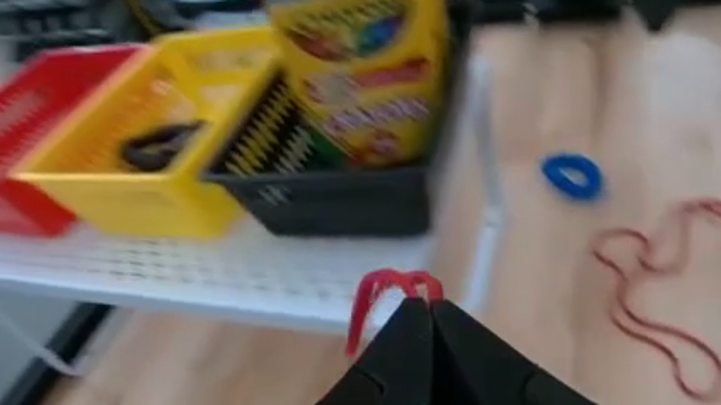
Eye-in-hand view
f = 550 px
1. From where the camera sits, does the surface at (694,313) lie nearer than the surface at (132,312)? Answer yes or no.
yes
2. Find the depth of the surface at (72,34).
approximately 2.909 m
3. So which is further, the surface at (449,298) or the surface at (655,339)?
the surface at (449,298)
